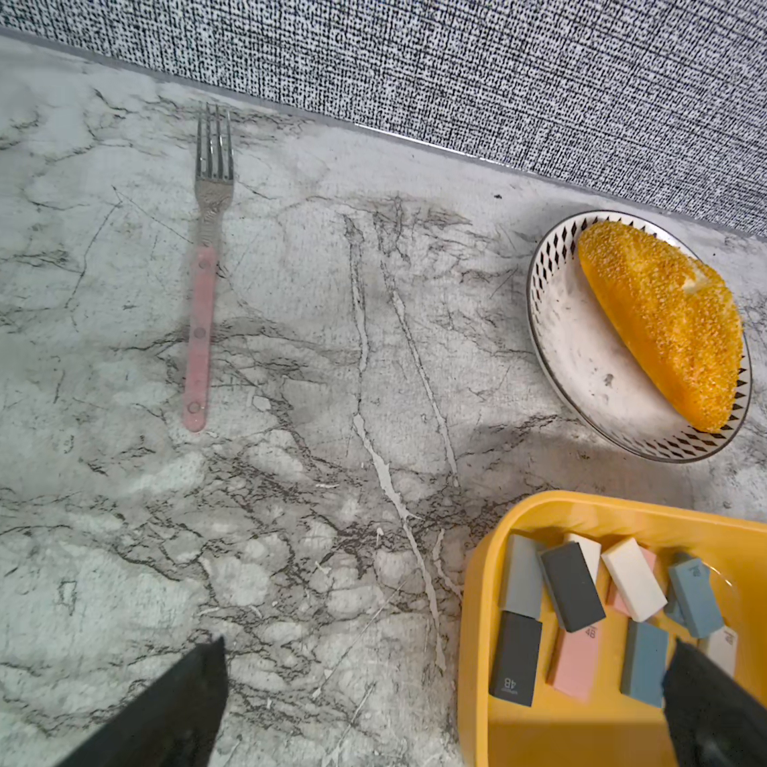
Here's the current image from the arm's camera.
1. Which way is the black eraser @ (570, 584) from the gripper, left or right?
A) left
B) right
B)
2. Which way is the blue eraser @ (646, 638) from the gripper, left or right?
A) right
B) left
A)
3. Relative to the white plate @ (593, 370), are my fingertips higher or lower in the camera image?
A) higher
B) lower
B)
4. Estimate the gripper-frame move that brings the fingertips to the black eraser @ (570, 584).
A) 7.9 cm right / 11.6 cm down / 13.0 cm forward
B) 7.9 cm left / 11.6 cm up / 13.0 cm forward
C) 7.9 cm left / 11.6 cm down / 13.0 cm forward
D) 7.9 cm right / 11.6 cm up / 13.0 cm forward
A)
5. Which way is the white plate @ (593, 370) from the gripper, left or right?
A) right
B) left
A)
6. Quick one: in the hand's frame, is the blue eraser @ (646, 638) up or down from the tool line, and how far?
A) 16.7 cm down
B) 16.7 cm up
A)
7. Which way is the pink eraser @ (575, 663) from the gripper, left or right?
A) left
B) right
B)
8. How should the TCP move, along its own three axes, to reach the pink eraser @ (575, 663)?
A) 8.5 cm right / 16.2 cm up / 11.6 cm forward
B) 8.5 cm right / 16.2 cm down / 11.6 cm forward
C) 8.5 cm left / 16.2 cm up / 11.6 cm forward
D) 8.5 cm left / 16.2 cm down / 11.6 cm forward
B)
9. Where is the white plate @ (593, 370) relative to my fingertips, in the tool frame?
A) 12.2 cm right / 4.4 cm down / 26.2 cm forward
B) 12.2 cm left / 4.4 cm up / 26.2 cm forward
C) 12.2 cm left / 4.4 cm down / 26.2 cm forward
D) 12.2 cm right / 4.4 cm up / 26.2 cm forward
A)
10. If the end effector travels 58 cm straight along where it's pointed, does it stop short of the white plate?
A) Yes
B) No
B)
